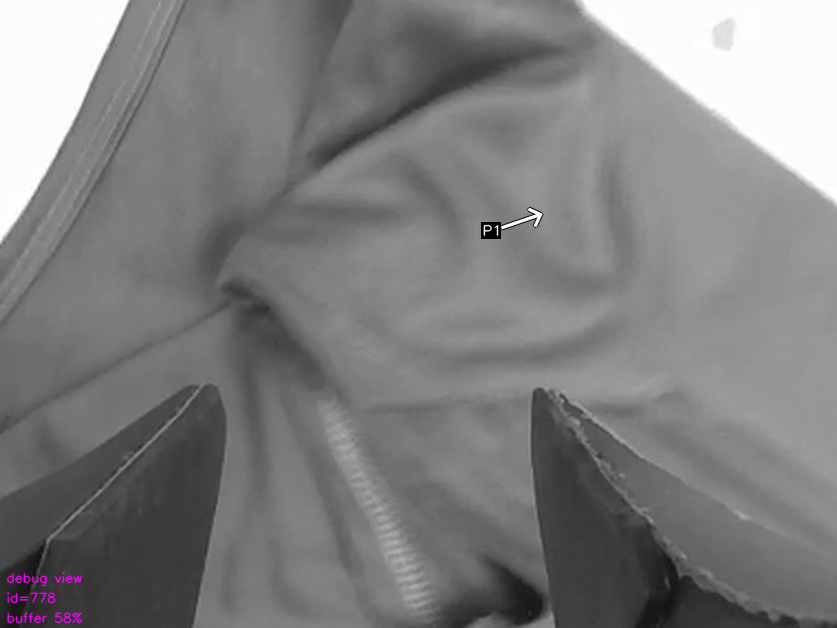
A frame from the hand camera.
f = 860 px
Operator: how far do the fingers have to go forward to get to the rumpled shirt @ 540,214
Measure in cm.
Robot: Something like 11.5 cm.
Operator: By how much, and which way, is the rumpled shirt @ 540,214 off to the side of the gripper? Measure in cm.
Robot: About 4.7 cm right, I think.
